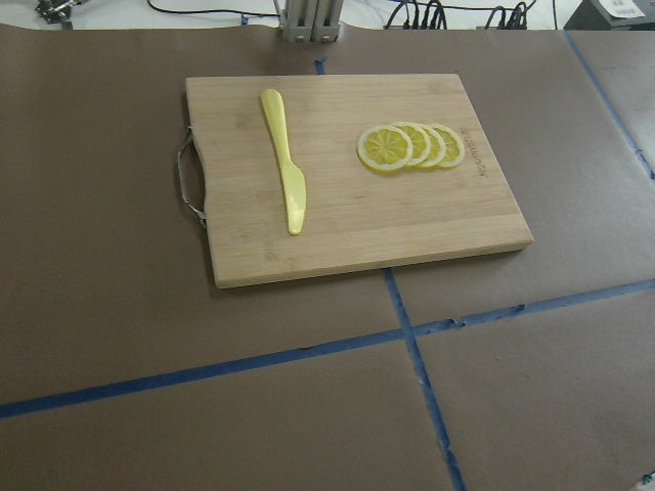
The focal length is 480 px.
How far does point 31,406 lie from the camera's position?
1.170 feet

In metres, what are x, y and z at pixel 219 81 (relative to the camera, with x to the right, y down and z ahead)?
(-0.118, -0.182, 0.519)

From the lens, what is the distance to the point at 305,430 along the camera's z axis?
15.28 inches

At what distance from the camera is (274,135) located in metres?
0.493

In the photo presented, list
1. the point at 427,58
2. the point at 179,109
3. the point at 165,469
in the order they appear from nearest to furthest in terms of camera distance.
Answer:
1. the point at 165,469
2. the point at 179,109
3. the point at 427,58

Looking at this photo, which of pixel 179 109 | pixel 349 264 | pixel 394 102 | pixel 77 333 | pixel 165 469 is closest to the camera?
pixel 165 469

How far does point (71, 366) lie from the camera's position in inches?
14.73

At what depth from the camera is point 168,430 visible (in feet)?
1.206

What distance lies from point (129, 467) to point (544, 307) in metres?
0.406

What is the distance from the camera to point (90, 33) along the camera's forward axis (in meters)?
0.533

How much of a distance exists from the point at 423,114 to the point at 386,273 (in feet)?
0.685

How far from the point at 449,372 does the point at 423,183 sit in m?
0.198

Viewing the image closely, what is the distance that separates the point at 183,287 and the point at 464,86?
1.432 ft

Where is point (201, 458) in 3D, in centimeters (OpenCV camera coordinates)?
(-9.7, 16.1, 36.3)

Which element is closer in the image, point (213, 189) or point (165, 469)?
point (165, 469)

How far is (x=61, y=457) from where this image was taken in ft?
1.134

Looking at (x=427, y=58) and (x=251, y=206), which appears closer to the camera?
(x=251, y=206)

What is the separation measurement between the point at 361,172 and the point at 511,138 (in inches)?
8.62

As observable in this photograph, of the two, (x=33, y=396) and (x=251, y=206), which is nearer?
(x=33, y=396)

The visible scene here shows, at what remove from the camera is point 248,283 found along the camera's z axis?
42.6 centimetres

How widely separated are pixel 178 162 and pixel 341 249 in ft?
0.606

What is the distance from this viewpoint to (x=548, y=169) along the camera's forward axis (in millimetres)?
579

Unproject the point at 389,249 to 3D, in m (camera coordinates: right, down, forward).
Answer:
(0.060, 0.001, 0.464)
